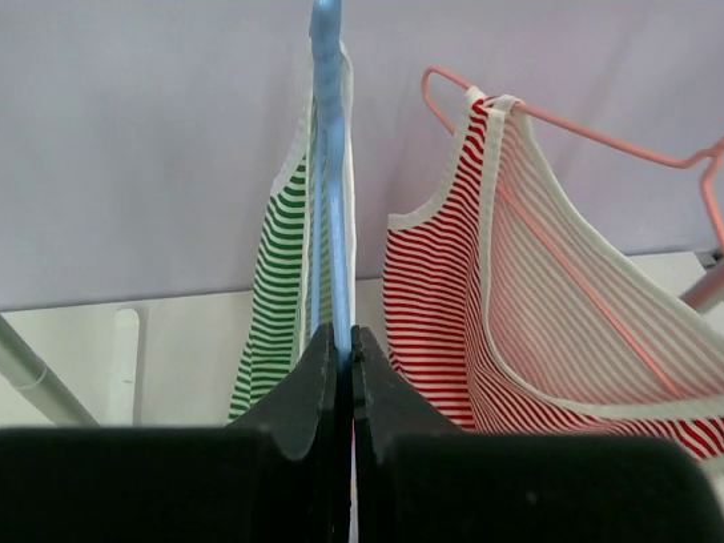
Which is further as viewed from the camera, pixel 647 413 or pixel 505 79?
pixel 505 79

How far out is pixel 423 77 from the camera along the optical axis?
43.6 centimetres

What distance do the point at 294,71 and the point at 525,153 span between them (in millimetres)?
200

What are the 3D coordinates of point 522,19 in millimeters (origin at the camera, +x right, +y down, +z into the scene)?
(129, -203, 415)

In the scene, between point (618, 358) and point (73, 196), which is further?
point (73, 196)

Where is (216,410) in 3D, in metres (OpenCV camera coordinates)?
(-0.166, 0.159, 0.590)

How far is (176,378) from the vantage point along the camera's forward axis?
608 millimetres

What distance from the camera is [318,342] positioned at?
122 mm

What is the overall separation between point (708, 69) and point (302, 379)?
564mm

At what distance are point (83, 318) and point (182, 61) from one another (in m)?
0.389

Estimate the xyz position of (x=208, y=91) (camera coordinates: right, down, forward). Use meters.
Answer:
(-0.126, -0.148, 0.421)

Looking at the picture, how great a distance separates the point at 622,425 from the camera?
35.1 cm

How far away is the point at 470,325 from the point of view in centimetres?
46.1

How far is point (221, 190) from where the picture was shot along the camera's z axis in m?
0.522

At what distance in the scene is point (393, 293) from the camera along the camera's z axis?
1.746 ft

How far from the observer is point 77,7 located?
0.350 metres

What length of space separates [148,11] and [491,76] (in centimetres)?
28.3

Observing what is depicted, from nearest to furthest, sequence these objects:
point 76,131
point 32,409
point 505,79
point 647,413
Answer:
1. point 647,413
2. point 76,131
3. point 505,79
4. point 32,409

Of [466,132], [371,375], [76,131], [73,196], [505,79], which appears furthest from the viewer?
[73,196]

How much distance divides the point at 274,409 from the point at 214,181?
17.99 inches

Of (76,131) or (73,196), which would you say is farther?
(73,196)

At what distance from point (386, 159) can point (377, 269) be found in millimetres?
207

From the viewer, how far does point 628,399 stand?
1.132 feet
